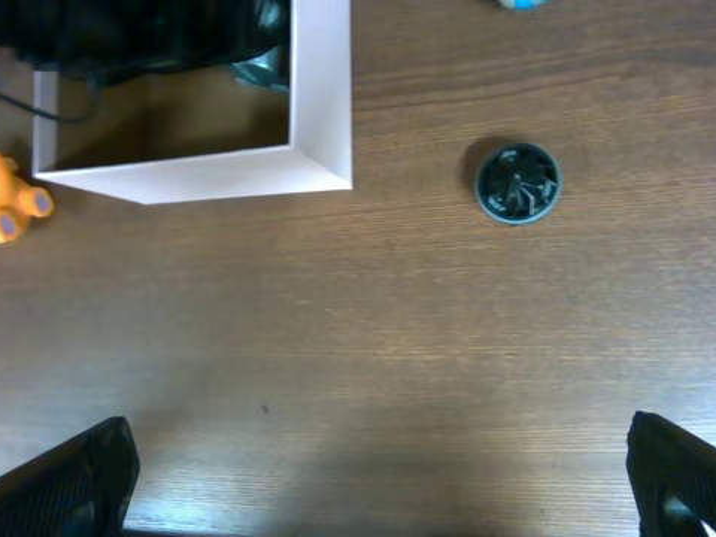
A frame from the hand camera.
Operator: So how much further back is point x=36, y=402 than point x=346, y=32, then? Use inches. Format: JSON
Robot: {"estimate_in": 3.0}
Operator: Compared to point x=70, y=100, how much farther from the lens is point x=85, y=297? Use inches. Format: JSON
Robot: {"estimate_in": 3.4}
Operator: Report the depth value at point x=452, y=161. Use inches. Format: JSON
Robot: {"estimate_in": 13.5}
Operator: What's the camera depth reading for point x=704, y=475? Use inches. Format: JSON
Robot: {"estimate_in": 2.7}
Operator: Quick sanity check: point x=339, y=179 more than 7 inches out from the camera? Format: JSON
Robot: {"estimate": true}
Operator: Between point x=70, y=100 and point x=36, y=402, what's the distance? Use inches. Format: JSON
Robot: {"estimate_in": 10.8}
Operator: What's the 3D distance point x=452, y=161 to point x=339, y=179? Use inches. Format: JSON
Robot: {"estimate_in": 3.2}
